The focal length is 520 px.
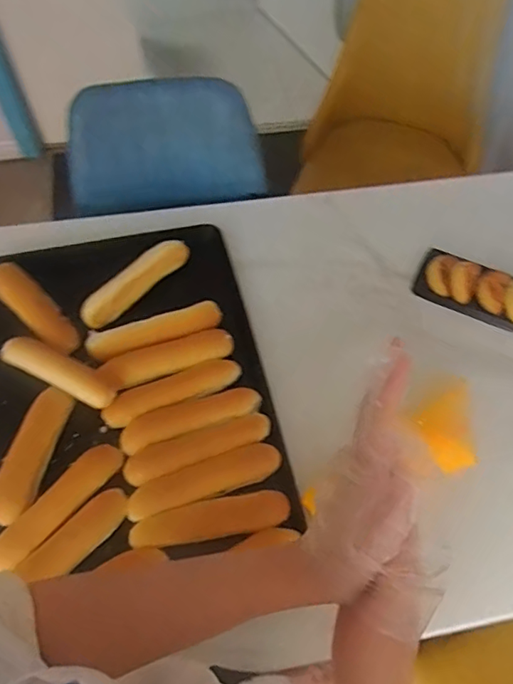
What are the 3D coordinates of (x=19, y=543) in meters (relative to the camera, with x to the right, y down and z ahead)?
(-0.286, 0.244, 0.626)

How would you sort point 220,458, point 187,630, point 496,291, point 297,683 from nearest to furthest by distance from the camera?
point 187,630
point 297,683
point 220,458
point 496,291

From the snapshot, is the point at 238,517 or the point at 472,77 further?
the point at 472,77

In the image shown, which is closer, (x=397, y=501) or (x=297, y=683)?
(x=397, y=501)

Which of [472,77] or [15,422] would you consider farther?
[472,77]

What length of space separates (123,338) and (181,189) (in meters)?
0.305

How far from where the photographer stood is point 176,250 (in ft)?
2.764

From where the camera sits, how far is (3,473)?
0.661 meters

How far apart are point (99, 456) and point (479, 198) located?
743mm

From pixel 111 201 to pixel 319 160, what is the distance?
71.3cm

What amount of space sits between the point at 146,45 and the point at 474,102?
1.059 meters

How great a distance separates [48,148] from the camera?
1.844 meters

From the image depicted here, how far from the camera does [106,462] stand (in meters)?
0.682

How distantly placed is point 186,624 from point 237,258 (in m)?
0.634

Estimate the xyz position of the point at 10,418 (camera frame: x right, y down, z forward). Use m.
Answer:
(-0.341, 0.106, 0.728)

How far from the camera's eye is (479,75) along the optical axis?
134.4 cm

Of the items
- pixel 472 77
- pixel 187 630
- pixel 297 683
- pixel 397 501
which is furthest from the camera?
pixel 472 77

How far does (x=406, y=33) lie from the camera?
1.282m

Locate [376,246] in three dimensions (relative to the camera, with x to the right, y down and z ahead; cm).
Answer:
(21.6, -17.1, 93.1)

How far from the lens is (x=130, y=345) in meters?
0.750

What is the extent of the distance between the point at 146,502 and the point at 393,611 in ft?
1.484

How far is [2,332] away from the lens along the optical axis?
30.43 inches

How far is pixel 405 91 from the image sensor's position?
1359 mm
